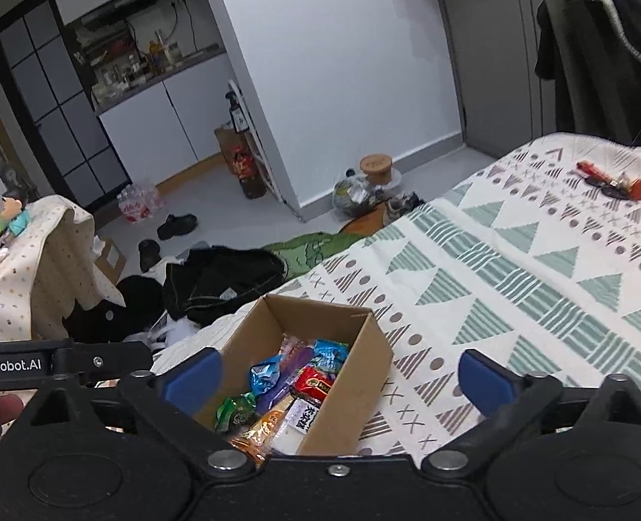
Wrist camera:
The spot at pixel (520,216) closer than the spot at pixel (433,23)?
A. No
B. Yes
B
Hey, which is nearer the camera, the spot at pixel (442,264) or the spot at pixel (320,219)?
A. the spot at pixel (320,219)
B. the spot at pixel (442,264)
B
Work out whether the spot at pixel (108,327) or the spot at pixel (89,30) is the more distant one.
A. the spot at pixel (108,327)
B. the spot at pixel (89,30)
B
